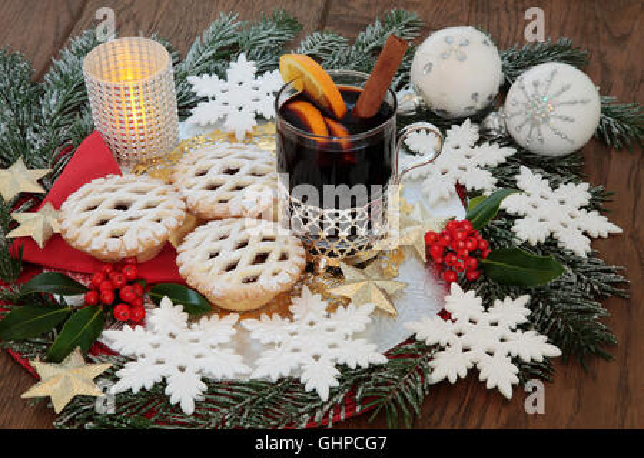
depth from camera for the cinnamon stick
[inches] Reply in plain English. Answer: The camera is 26.1 inches from the cinnamon stick.
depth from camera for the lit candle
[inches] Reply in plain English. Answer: The camera is 29.5 inches from the lit candle.
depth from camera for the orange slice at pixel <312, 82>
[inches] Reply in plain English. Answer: The camera is 26.6 inches from the orange slice at pixel <312, 82>.
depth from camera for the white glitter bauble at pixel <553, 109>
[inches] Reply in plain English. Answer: The camera is 30.0 inches from the white glitter bauble at pixel <553, 109>.
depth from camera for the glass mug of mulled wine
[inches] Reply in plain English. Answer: The camera is 26.4 inches from the glass mug of mulled wine.
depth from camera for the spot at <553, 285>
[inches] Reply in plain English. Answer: The camera is 27.5 inches from the spot at <553, 285>.
